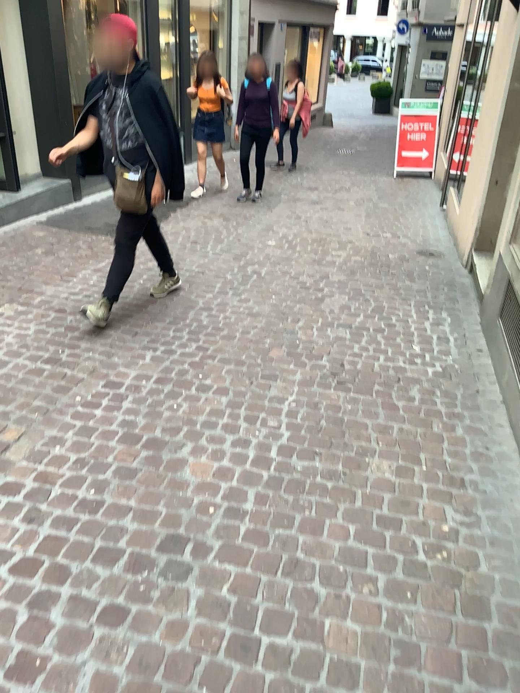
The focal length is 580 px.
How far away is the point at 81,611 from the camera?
66.9 inches

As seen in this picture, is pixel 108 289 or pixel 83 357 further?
pixel 108 289

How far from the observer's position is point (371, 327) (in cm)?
375

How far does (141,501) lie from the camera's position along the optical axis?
7.05 ft

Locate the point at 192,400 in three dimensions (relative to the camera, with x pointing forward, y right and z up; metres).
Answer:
(2.83, -0.33, -0.30)

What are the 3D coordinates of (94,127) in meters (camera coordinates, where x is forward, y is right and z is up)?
(3.49, -0.99, 1.28)

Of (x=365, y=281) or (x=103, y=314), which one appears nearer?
(x=103, y=314)

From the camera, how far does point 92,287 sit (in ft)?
13.6

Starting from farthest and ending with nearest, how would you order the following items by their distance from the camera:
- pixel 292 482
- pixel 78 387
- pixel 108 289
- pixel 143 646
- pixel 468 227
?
pixel 468 227 → pixel 108 289 → pixel 78 387 → pixel 292 482 → pixel 143 646

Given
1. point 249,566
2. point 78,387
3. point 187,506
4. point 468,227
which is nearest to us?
point 249,566

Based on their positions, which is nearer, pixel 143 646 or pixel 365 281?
pixel 143 646

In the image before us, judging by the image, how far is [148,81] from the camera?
3326mm

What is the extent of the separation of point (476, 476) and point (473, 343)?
1.40 metres

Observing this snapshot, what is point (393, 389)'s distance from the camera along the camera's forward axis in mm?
3008

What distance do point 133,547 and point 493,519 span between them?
50.8 inches

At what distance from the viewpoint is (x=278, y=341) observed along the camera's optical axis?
351 cm

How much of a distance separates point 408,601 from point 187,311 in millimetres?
2523

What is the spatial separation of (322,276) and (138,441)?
100 inches

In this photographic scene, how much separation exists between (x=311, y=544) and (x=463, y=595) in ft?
1.63

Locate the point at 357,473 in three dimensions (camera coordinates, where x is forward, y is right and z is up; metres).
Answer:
(2.34, 0.40, -0.55)

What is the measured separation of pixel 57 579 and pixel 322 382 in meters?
1.67

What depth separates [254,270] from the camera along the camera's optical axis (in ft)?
15.4

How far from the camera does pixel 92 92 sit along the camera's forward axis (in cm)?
348
